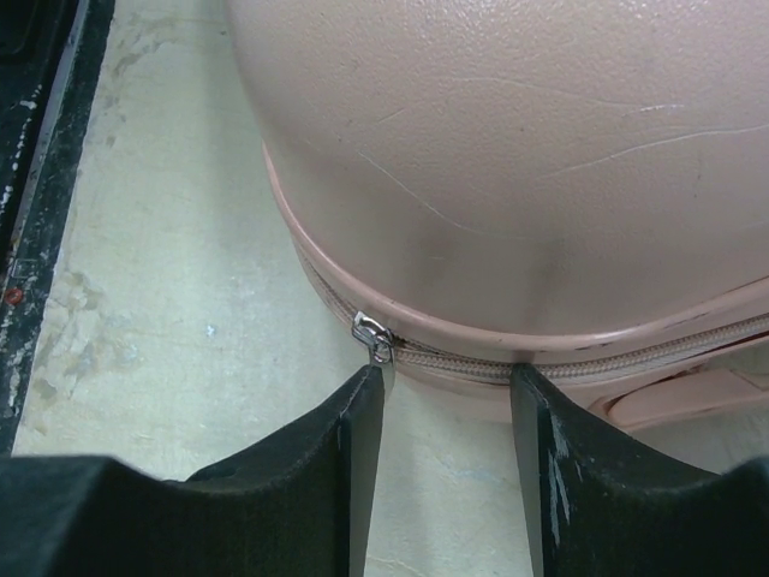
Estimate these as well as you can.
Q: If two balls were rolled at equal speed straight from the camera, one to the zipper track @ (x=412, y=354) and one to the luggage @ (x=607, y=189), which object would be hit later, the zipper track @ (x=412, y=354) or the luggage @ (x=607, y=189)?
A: The zipper track.
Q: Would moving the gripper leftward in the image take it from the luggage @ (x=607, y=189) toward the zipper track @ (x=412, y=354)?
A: Yes.
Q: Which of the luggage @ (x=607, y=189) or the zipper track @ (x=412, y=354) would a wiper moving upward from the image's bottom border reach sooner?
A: The zipper track.
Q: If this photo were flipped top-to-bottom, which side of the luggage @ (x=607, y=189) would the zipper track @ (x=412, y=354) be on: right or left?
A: Left.
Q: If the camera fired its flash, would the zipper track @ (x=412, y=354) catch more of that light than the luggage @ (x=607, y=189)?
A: No.
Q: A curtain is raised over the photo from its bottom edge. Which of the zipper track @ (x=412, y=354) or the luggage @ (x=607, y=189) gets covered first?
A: The zipper track.
